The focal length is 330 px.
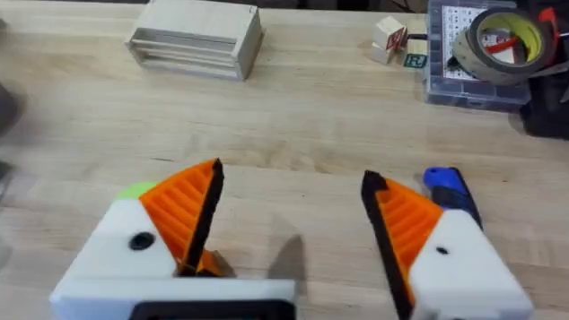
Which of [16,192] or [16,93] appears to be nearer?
[16,192]

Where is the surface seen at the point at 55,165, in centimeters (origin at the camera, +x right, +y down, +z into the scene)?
(-32.8, 0.8, 47.4)

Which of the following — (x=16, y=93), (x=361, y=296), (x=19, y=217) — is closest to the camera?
(x=361, y=296)

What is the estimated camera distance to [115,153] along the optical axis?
1.558ft

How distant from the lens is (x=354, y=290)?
37.1 cm

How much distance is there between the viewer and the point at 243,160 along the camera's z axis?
17.87 inches

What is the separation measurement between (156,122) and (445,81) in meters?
0.418

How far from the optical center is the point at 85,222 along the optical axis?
17.00 inches

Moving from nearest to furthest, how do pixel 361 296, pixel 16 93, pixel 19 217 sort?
1. pixel 361 296
2. pixel 19 217
3. pixel 16 93

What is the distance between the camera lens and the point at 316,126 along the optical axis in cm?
47.0

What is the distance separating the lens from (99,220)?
433 millimetres

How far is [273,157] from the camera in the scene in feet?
1.488

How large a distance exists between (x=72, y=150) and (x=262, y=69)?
1.008 feet

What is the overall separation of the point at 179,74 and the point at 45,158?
0.753 ft

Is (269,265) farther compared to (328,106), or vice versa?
(328,106)

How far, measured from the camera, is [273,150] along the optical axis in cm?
45.8

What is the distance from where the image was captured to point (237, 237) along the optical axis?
0.408m

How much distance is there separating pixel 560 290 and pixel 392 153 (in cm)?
23.3

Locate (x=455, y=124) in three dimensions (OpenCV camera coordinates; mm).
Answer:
(239, -50, 455)

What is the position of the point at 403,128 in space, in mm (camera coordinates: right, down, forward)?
(167, -44, 457)

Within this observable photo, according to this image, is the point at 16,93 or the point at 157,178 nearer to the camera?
the point at 157,178

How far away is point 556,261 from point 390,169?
0.206 metres

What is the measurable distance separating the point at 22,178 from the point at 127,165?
0.150 m
